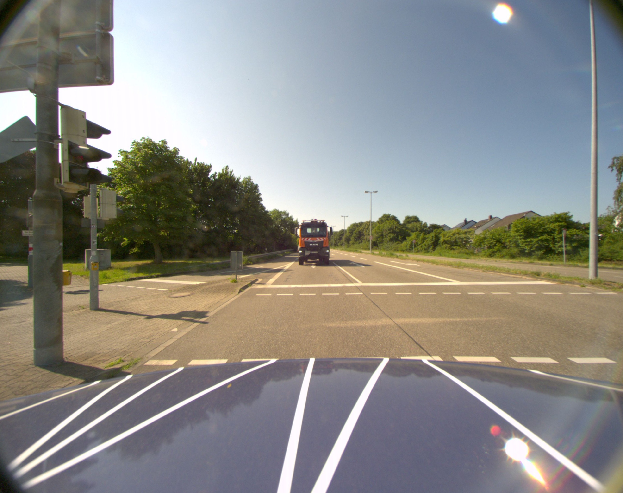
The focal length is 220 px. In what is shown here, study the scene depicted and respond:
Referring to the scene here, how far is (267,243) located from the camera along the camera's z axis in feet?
136

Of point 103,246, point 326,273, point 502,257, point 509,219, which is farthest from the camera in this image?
point 509,219

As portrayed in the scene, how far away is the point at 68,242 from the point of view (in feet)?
81.5

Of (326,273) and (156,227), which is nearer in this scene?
(326,273)

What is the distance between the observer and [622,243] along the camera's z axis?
1949 centimetres

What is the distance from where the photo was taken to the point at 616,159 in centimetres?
2322

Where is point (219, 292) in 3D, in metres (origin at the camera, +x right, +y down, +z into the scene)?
(-3.30, 1.54, 7.72)

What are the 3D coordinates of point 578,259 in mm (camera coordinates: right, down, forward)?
(24624, 944, 20277)

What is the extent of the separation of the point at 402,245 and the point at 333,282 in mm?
48761

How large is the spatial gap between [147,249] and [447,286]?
30547 mm

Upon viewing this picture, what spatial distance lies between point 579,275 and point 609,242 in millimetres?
17328

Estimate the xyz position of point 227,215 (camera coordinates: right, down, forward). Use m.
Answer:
(-10.95, -4.30, 27.98)

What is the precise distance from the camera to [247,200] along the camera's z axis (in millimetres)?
30043

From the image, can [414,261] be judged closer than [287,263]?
Yes

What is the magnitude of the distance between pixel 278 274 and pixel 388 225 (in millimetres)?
56906

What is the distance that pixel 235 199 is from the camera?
28.9 meters

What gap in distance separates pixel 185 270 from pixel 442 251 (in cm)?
3953

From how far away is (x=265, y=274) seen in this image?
13074 millimetres

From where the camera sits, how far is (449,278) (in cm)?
1017

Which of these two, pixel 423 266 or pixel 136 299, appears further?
pixel 423 266

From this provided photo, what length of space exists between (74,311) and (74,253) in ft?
89.4

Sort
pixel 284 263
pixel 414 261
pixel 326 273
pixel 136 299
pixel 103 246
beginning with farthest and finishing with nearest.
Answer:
pixel 103 246 → pixel 284 263 → pixel 414 261 → pixel 326 273 → pixel 136 299

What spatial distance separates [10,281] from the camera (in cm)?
1049
